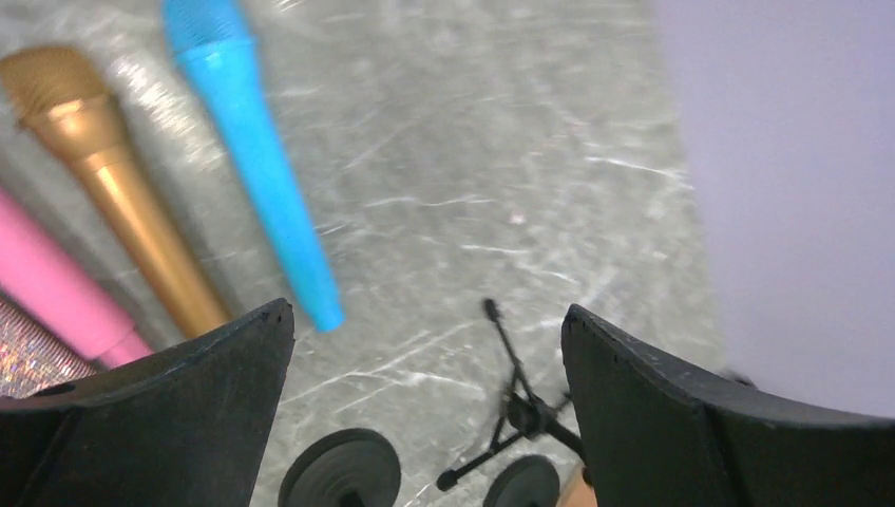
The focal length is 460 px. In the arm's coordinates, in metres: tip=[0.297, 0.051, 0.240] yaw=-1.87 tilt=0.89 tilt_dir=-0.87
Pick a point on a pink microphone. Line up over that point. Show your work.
Pink microphone: pixel (48, 284)
Spot straight below the gripper: (276, 238)
Gap right in the picture ≈ -0.123 m
Gap up in the picture ≈ -0.018 m
Picture right, in the arm's axes = (cos(yaw), sin(yaw)) = (cos(-1.87), sin(-1.87)) = (-0.295, -0.956)
Picture up, in the arm's axes = (-sin(yaw), cos(yaw)) = (0.956, -0.295)
Move = gap right × picture right + gap up × picture up = -0.123 × (-0.295, -0.956) + (-0.018) × (0.956, -0.295) = (0.019, 0.123) m
New position = tip + move = (0.297, 0.051) + (0.019, 0.123) = (0.316, 0.174) m
Distance to move = √(0.019² + 0.123²) = 0.124 m
Lined up before the move (within 0.02 m)? 0.124 ≥ 0.02, so no
